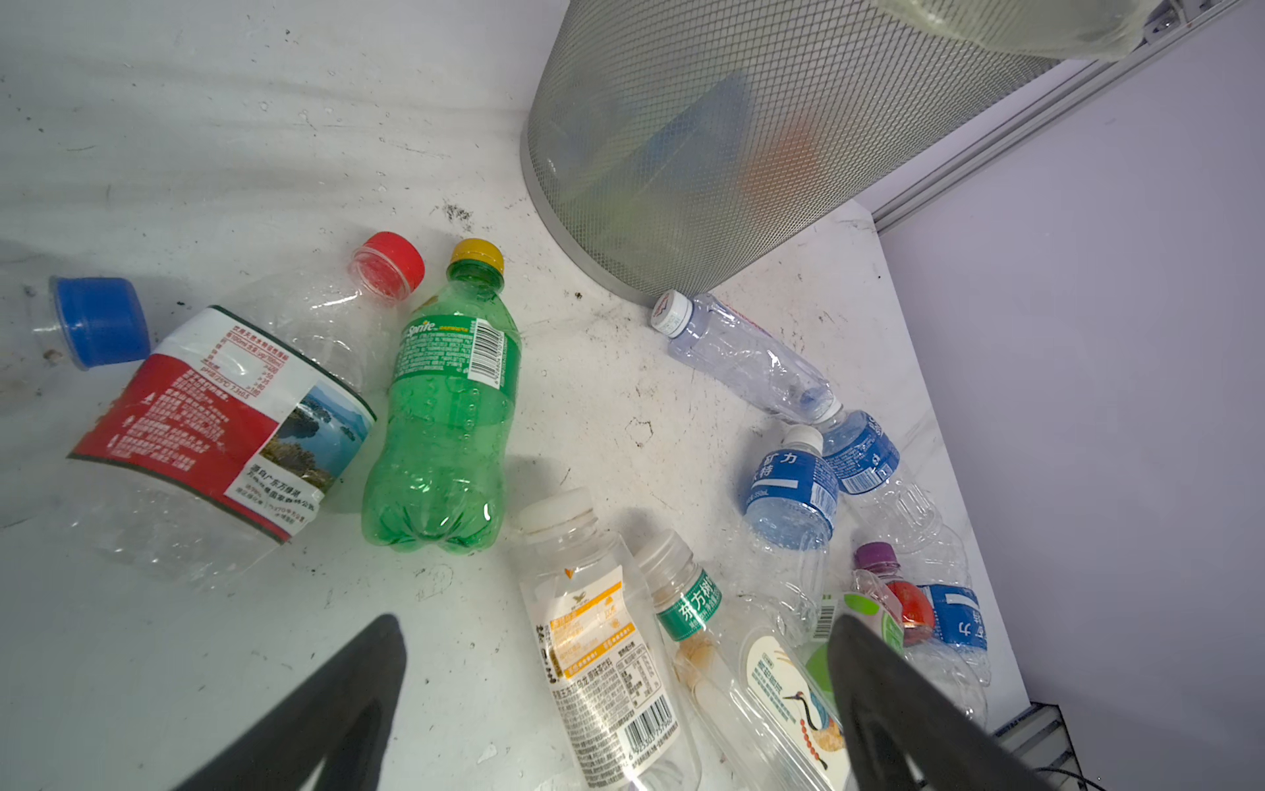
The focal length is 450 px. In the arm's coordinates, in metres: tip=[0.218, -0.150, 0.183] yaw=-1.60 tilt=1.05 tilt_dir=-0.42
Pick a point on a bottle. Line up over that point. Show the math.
Bottle: at (437, 479)
Spot straight below the gripper: (425, 638)
Gap right in the image: about -0.019 m (measured parallel to the ground, though from here the point appears right of the landing spot)
Gap up in the image: about 0.057 m
Image right, in the arm's axes = (cos(yaw), sin(yaw)) = (cos(-1.60), sin(-1.60)) = (-0.029, -1.000)
Image up, in the arm's axes = (-sin(yaw), cos(yaw)) = (1.000, -0.029)
Move = gap right * image right + gap up * image up = -0.019 * (-0.029, -1.000) + 0.057 * (1.000, -0.029) = (0.058, 0.017) m
Goal = tip + move = (0.218, -0.150) + (0.058, 0.017) = (0.276, -0.133) m
Distance to move = sqrt(0.058^2 + 0.017^2) = 0.060 m
Already lined up (within 0.02 m)? 0.060 >= 0.02, so no
